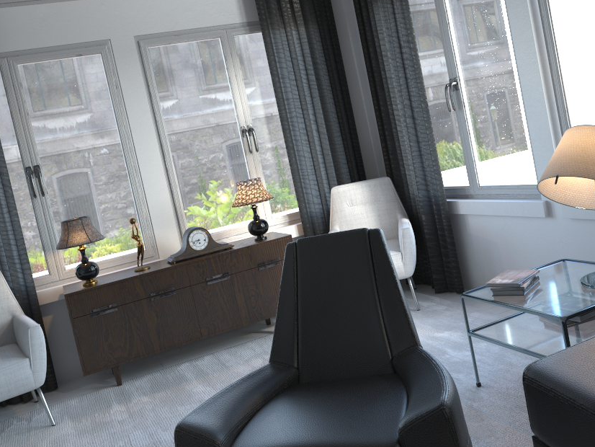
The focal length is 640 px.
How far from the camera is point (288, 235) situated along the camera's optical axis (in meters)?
4.11

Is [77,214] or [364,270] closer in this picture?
[364,270]

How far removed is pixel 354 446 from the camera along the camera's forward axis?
1722 millimetres

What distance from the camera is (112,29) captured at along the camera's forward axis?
4135 mm

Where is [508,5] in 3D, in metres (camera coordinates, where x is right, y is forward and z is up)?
(1.10, 3.26, 1.14)

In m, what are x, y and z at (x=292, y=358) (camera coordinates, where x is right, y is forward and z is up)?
(-0.02, 2.30, -0.48)

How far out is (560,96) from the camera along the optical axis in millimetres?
3136

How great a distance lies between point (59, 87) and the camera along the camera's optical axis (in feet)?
13.3

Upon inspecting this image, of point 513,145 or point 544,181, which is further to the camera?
point 513,145

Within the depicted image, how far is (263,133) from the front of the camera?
4.56m

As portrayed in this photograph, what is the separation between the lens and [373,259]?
2.29 m

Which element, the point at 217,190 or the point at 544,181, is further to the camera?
the point at 217,190

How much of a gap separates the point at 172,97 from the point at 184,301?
1.40 meters

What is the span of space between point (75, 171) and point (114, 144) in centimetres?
30

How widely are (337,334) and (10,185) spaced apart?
8.22 ft

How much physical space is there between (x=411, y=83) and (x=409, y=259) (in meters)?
1.13

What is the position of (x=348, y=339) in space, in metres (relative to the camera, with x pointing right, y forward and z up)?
(0.18, 2.26, -0.40)

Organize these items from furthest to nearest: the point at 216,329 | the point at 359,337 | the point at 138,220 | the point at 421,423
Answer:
the point at 138,220 → the point at 216,329 → the point at 359,337 → the point at 421,423

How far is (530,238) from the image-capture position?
3553mm

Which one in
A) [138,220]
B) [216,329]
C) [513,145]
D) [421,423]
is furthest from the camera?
[138,220]

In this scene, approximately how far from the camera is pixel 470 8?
3.62 meters

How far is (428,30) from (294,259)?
231cm

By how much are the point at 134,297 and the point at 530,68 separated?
2.54m
